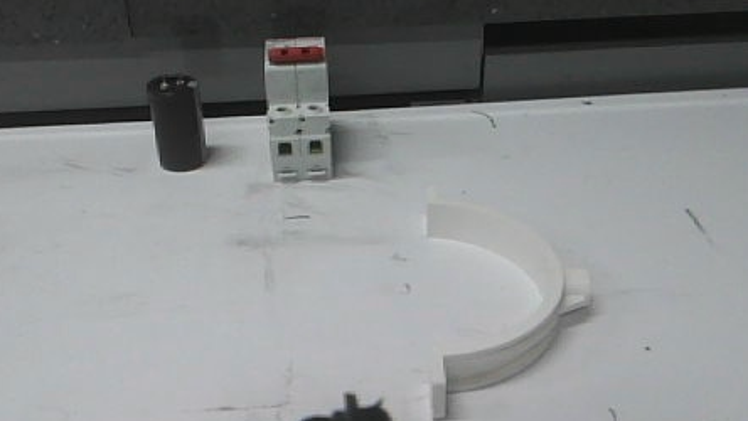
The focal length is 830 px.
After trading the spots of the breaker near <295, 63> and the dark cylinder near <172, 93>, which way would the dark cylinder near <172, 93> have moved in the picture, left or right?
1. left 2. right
2
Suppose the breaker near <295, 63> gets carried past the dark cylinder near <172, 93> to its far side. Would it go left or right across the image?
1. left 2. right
1
